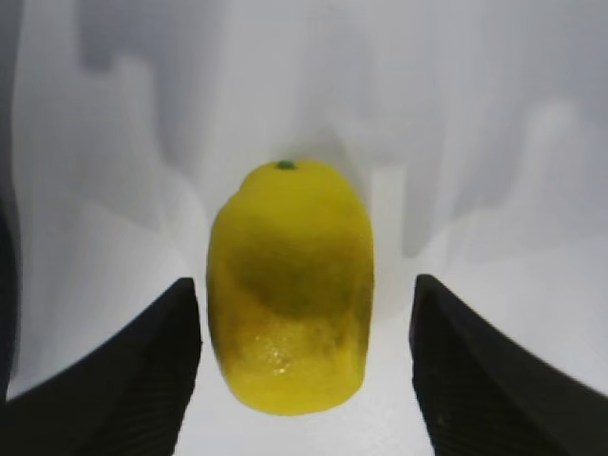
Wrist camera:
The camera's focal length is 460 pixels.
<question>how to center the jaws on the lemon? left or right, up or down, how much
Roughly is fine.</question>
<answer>Aligning the claw with the lemon in the gripper's frame takes 3 millimetres left and 9 millimetres up.</answer>
